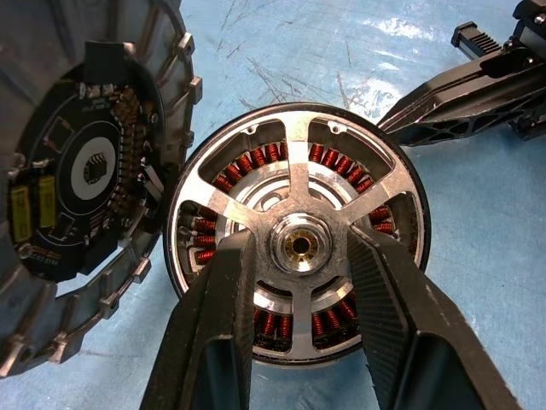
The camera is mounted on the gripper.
The lid at (77,196) has a depth from the camera of 9 cm.
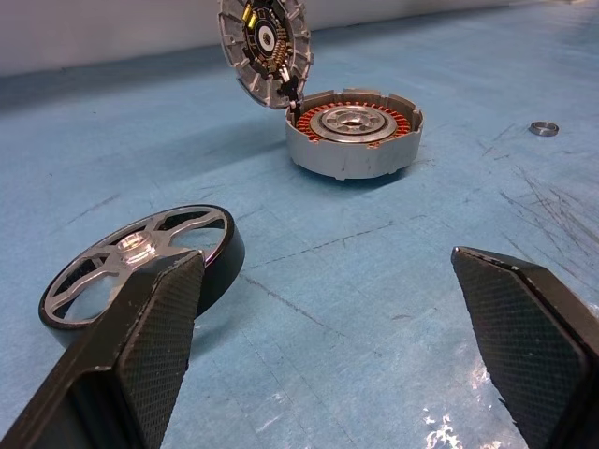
The surface at (115,411) has a depth from the camera of 6 cm.
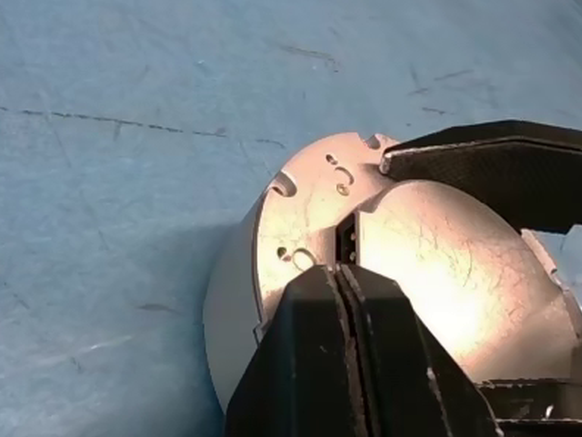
The surface at (244,327) has a depth from the camera of 11 cm.
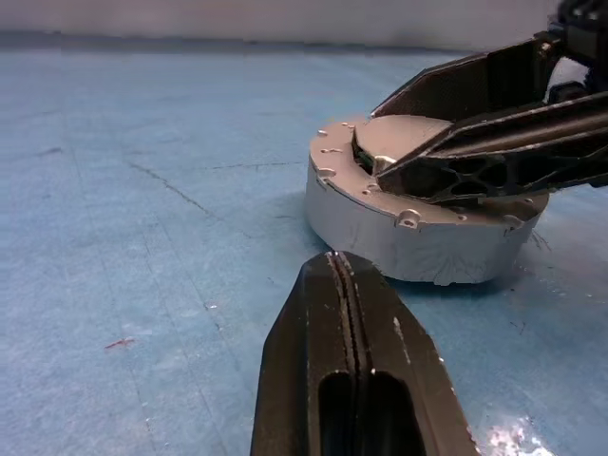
The motor housing at (418,223) has a depth from the camera of 12 cm.
